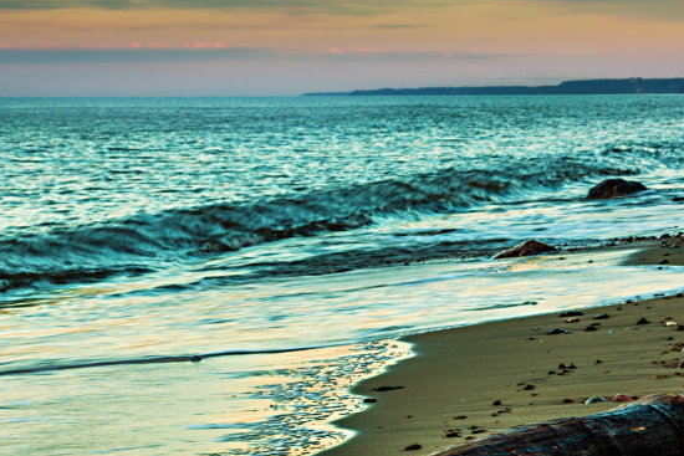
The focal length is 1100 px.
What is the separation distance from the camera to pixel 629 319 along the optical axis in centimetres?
1018

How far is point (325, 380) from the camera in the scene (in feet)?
29.3

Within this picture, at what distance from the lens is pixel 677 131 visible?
237ft

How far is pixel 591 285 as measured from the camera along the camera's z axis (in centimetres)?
1327

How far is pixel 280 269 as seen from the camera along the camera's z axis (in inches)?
702

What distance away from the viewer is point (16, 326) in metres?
13.4

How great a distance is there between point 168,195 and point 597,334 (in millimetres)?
22227

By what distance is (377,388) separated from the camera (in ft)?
27.9

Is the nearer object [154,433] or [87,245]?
[154,433]

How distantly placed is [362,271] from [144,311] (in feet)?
12.9

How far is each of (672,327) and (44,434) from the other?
5385mm

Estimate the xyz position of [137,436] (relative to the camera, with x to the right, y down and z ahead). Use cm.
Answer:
(-137, 141, 742)

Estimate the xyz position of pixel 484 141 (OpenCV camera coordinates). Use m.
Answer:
(7.95, -4.83, 61.19)

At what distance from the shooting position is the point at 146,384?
915 cm

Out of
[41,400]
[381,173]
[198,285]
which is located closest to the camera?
[41,400]

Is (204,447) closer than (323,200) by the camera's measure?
Yes

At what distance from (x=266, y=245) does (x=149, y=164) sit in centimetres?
2702

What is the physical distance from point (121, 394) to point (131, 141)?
67797mm

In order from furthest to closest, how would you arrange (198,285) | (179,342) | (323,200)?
(323,200) > (198,285) > (179,342)

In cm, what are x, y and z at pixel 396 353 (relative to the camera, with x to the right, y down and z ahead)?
(49, 114, 989)

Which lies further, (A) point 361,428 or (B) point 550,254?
(B) point 550,254

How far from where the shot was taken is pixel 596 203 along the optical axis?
27.2m

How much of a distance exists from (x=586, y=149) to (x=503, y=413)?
43.2 metres
